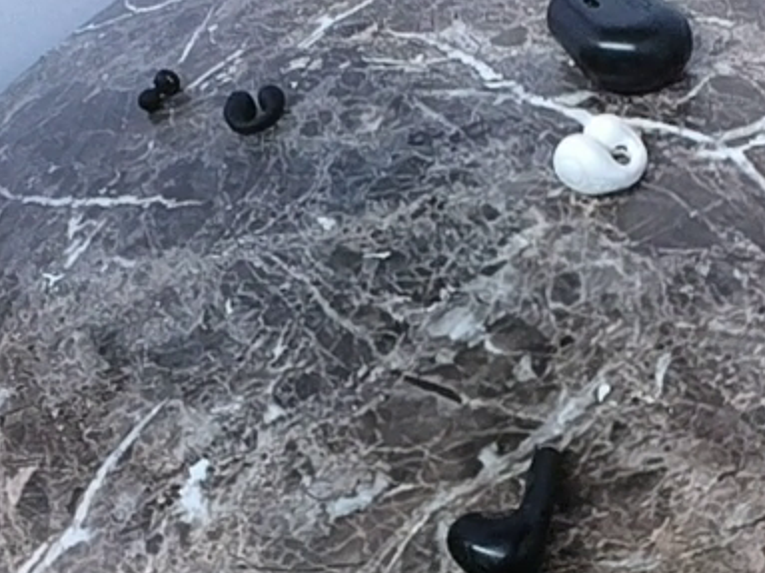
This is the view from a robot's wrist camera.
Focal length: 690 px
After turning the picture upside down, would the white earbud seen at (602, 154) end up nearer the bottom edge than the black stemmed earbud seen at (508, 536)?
Yes

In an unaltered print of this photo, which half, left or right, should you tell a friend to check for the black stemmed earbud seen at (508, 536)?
Right

